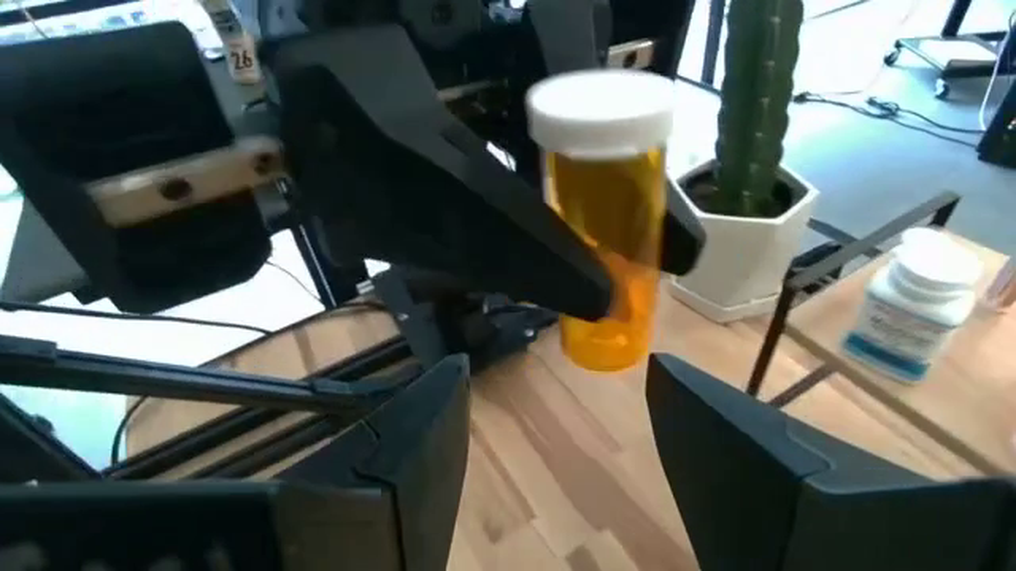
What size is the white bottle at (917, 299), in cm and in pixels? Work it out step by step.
True size ≈ 8.7 cm
Opposite edges: (874, 365), (955, 243)
Size in the image = √((955 - 874)² + (365 - 243)²) = 146 px
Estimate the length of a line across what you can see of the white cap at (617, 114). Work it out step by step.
True size ≈ 2.1 cm
Opposite edges: (529, 114), (672, 114)
Size in the image = 672 - 529 = 143 px
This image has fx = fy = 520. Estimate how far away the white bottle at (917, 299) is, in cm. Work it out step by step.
Depth = focal length × true size / size in the image = 520 × 8.7 / 146 = 31.0 cm
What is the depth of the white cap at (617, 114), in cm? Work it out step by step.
Depth = focal length × true size / size in the image = 520 × 2.1 / 143 = 7.6 cm
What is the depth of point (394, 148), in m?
0.09
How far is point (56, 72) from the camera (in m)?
0.09
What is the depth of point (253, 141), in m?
0.10
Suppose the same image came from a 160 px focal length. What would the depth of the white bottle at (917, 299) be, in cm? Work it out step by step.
Depth = focal length × true size / size in the image = 160 × 8.7 / 146 = 9.5 cm
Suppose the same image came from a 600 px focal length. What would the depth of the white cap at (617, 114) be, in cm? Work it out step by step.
Depth = focal length × true size / size in the image = 600 × 2.1 / 143 = 8.8 cm
